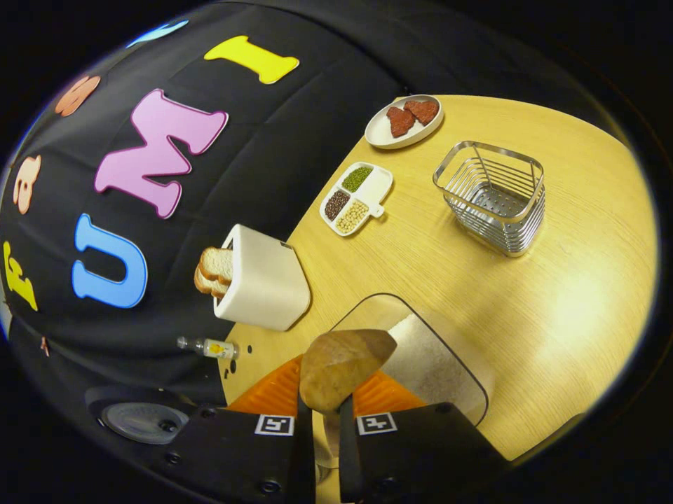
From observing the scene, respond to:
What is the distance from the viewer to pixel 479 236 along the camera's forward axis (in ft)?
0.770

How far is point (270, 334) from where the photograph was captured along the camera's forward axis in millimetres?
486

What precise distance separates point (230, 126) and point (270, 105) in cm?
13.5

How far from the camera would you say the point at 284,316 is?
40.2 cm

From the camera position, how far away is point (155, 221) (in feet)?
1.531

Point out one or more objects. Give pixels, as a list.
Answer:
- clear rice container [433,363]

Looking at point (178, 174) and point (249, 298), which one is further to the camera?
point (178, 174)

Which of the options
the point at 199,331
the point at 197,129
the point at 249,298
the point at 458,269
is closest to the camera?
the point at 458,269

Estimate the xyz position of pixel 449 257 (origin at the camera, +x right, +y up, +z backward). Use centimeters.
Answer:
(14.7, -0.7, -26.8)

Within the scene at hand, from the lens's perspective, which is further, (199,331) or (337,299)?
(199,331)

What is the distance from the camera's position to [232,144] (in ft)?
1.632

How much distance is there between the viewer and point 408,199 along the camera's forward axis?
0.354 meters

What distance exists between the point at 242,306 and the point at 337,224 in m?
0.252

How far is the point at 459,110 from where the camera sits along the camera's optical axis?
0.315 meters

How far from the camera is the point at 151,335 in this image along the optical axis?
0.550 metres

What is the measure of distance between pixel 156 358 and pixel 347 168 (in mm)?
1044

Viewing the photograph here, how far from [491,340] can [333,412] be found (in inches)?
8.01

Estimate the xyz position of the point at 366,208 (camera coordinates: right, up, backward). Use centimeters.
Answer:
(5.6, 9.0, -40.1)
